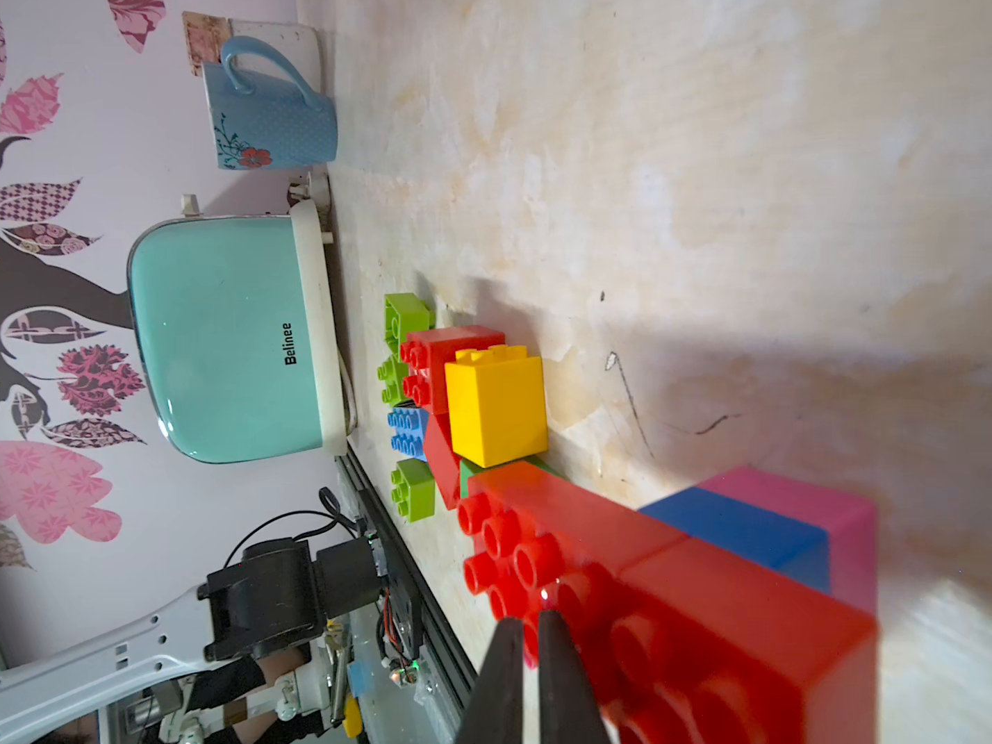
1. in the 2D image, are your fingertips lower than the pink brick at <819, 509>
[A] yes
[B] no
A
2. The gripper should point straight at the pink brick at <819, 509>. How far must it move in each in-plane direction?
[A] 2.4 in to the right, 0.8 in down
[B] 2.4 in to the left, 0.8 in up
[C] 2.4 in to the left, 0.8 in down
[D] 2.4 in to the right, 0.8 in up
D
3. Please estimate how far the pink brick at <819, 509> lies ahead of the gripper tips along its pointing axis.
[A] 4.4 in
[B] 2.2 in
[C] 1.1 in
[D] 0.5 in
D
